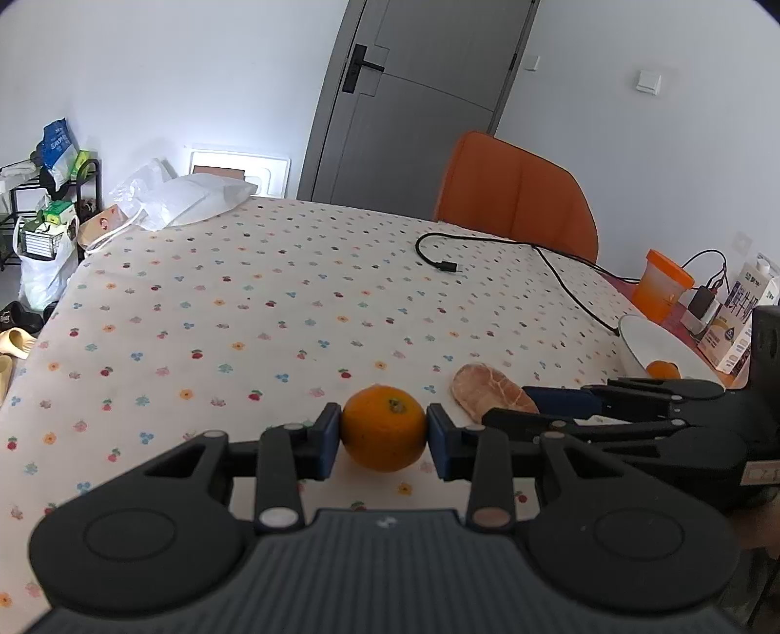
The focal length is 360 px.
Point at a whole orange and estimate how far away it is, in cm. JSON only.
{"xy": [383, 423], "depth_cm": 13.2}
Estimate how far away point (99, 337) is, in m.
0.17
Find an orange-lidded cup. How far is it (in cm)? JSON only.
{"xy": [664, 280], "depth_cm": 46.7}
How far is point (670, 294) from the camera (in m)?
0.47
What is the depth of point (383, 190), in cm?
170.4
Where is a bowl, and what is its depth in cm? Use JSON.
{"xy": [646, 342], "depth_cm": 35.5}
